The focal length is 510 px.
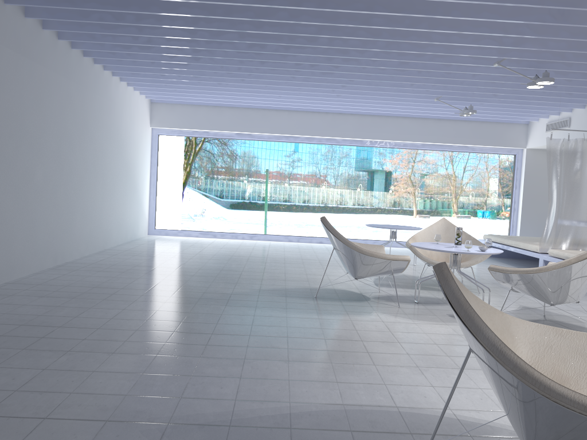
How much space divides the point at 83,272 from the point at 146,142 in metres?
4.27

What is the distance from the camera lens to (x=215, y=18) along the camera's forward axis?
4.78 meters

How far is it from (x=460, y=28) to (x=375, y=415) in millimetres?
3563

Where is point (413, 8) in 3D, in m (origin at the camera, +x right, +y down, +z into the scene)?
(0.97, -1.72, 4.12)

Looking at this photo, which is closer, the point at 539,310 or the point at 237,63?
the point at 539,310

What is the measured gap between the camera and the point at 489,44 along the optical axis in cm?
484

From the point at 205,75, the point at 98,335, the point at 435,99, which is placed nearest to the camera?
the point at 98,335

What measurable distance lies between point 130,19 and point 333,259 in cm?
425

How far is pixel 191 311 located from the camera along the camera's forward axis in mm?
3950

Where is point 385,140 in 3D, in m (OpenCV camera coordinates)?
(1.71, -1.49, 9.44)

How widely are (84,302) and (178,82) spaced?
14.5 feet

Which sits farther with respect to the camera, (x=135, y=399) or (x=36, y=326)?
(x=36, y=326)

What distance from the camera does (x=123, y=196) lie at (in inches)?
314

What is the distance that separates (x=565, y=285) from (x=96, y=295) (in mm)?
3733

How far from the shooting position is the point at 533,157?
952cm

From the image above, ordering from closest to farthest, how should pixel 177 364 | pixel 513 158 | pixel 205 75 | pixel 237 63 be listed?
pixel 177 364, pixel 237 63, pixel 205 75, pixel 513 158

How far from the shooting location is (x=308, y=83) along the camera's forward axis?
725cm

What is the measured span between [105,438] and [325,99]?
7076 millimetres

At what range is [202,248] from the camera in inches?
314

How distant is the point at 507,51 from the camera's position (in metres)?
5.20

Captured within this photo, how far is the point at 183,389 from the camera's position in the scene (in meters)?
2.44

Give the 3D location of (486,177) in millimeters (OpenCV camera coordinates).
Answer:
(4294, -938, 11317)

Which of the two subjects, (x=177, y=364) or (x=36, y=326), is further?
(x=36, y=326)
